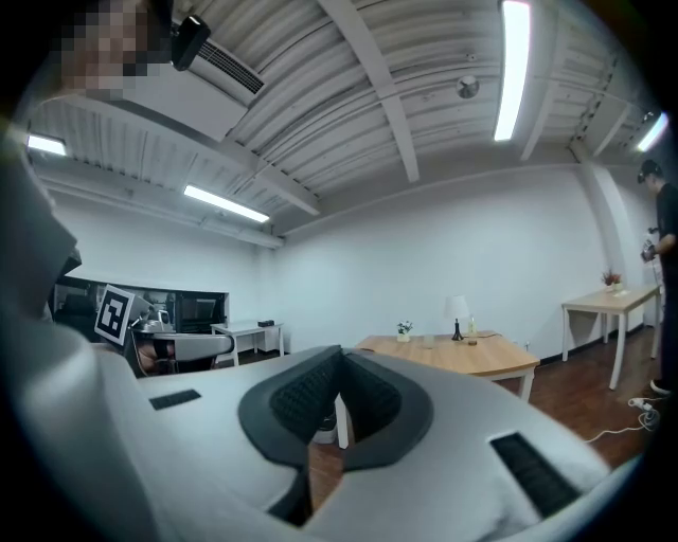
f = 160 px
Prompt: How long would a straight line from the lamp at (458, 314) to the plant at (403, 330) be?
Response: Around 39 centimeters

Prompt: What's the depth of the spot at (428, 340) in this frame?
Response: Around 88 centimeters

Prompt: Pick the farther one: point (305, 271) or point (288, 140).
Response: Point (305, 271)

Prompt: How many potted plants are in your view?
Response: There are two potted plants in view.

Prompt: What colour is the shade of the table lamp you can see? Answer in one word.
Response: White

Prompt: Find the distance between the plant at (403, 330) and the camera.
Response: Around 105 centimeters

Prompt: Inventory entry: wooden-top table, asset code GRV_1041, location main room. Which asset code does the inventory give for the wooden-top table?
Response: GRV_1041

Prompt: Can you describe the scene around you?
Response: I'm in a bright indoor room with a dark reddish-brown floor and long lights on the ceiling. Ahead of my gripper is a wooden-topped table holding a lamp and a few small items, with more tables to the sides. A person dressed in dark clothes stands at the far right, and a square black-and-white marker is visible on the left.

